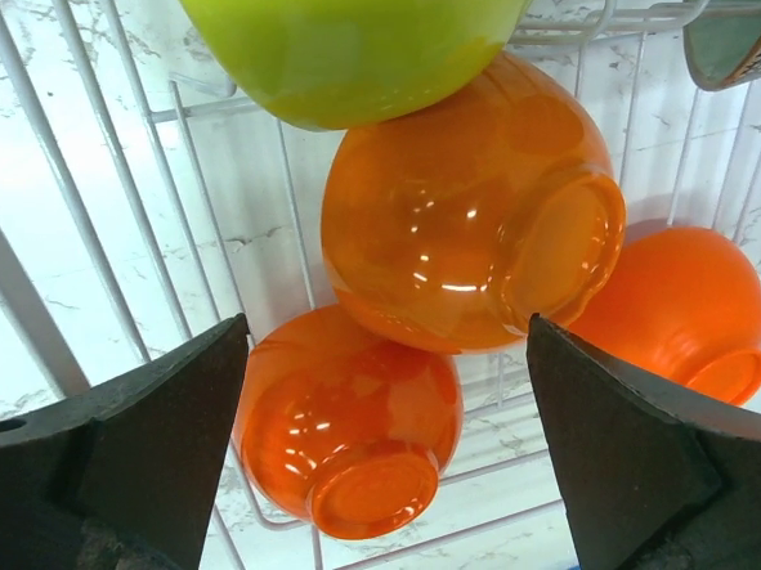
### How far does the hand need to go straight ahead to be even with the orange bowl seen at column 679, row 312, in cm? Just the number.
5.1

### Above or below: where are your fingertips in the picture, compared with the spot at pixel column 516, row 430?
Above

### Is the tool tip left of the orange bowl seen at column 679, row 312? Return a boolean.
True

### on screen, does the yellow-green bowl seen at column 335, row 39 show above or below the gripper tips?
Above

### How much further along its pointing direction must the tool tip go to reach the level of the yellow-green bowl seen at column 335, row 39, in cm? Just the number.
1.0

